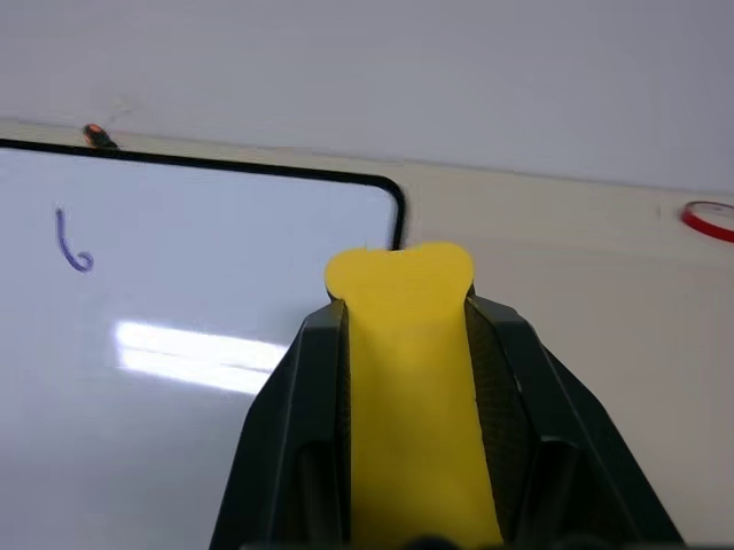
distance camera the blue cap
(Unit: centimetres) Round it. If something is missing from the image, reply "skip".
skip
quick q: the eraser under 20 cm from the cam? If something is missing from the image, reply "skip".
Yep
